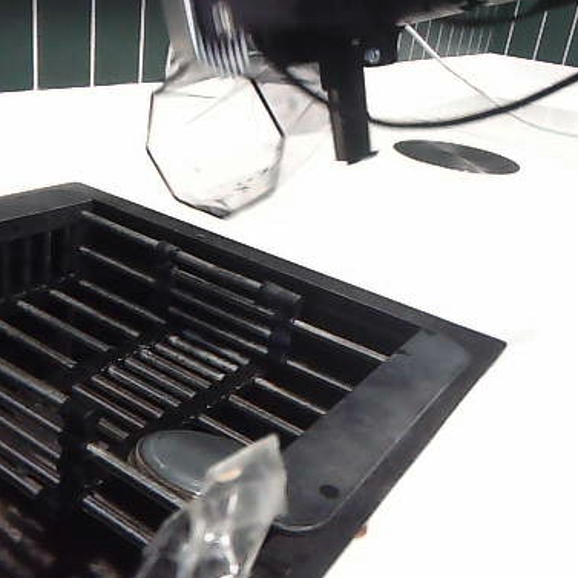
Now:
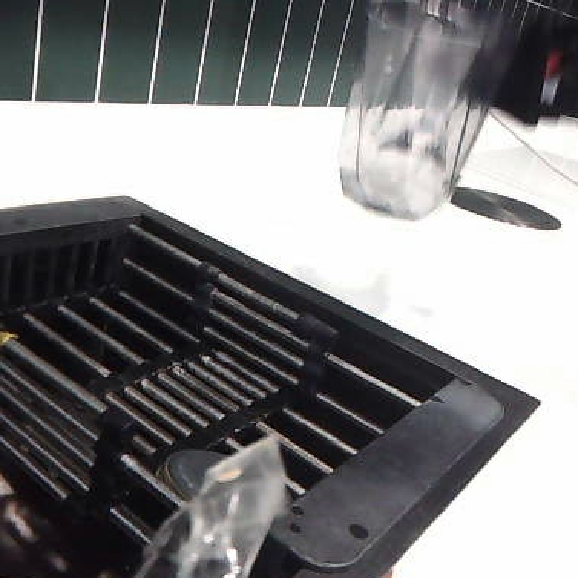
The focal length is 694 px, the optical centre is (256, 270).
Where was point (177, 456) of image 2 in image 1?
[148, 438]
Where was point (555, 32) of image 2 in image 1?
moved
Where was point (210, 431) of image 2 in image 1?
[182, 410]
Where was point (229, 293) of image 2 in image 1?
[189, 270]
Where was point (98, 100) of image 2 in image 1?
[37, 87]
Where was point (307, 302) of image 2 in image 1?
[269, 271]
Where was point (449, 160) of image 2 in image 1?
moved
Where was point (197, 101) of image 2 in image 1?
[141, 79]
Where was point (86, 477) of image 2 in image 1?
[55, 470]
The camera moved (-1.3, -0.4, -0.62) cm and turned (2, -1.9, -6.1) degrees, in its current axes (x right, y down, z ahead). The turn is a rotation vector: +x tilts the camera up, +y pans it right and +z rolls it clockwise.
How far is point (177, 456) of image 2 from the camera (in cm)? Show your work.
Match in image 1: (148, 438)
Lens distortion: small
Corrected for the turn = (148, 438) rotated by (-2, 1.9, 6.1) degrees = (152, 452)
Parallax in x = 152 - 177 = -25 px
Pixels from centre = 152 - 256 = -104 px
Depth = (focal length · move right - pixels from centre · move ahead) / parallax = (694 · (-1.3) - (-104) · (-0.62)) / (-25) = (-902.2 - 64.48) / (-25) = -966.68 / (-25) = 38.7 cm
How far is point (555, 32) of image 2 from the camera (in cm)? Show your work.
Match in image 1: it moved, so can't triangulate
Depth by eye ≈ 36.9 cm
